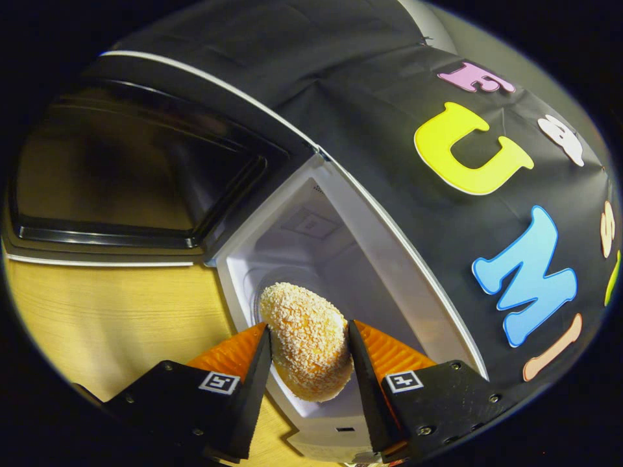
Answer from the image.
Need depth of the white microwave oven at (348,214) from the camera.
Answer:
Roughly 0.175 m
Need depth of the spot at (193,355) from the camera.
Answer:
Roughly 0.171 m
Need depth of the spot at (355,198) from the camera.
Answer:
Roughly 0.171 m
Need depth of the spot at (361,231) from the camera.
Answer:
Roughly 0.164 m
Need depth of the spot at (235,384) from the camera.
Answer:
Roughly 0.056 m
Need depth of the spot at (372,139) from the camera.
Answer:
Roughly 0.610 m
